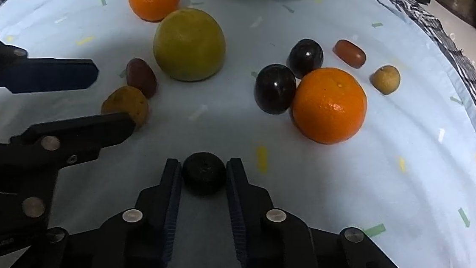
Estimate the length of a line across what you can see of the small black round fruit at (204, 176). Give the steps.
Real size ≈ 2.2 cm
Edge pixels: (204, 152), (204, 196)
Apparent size = 196 − 152 = 44 px
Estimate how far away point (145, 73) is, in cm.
16.6
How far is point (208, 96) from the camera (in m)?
0.164
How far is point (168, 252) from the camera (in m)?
0.071
